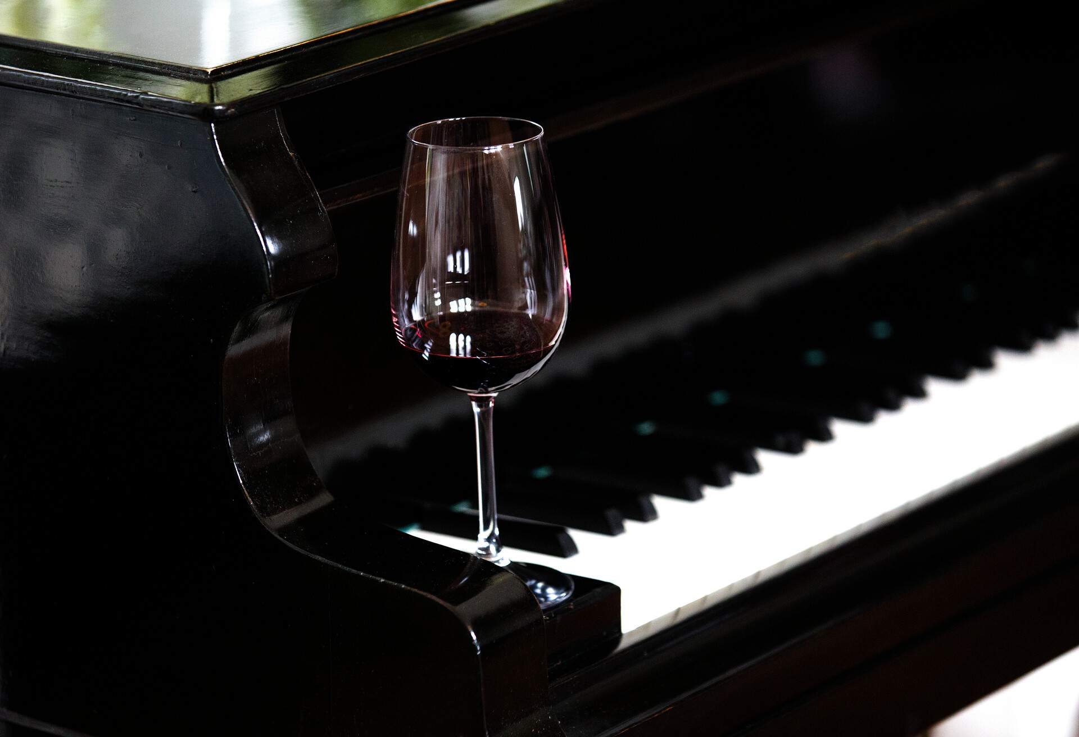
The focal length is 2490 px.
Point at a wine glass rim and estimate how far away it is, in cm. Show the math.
Location: (476, 145)
Edges: (406, 135), (543, 132)
Size in pixels = sqrt((543 - 406)^2 + (135 - 132)^2) = 137 px
Physical size ≈ 5.8 cm
Distance from the camera = focal length * physical size / size in pixels = 2490 * 5.8 / 137 = 105.4 cm
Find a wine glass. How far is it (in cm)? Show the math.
Location: (481, 282)
Edges: (464, 118), (542, 605)
Size in pixels = sqrt((542 - 464)^2 + (605 - 118)^2) = 493 px
Physical size ≈ 21.2 cm
Distance from the camera = focal length * physical size / size in pixels = 2490 * 21.2 / 493 = 107.1 cm
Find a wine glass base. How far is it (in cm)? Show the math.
Location: (544, 583)
Edges: (509, 563), (569, 597)
Size in pixels = sqrt((569 - 509)^2 + (597 - 563)^2) = 69 px
Physical size ≈ 3.2 cm
Distance from the camera = focal length * physical size / size in pixels = 2490 * 3.2 / 69 = 115.5 cm
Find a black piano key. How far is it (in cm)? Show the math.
Location: (641, 477)
Edges: (539, 466), (729, 483)
Size in pixels = sqrt((729 - 539)^2 + (483 - 466)^2) = 191 px
Physical size ≈ 10.2 cm
Distance from the camera = focal length * physical size / size in pixels = 2490 * 10.2 / 191 = 133.0 cm
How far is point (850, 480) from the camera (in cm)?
133.6
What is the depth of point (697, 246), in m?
1.443
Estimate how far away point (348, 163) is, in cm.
115.2
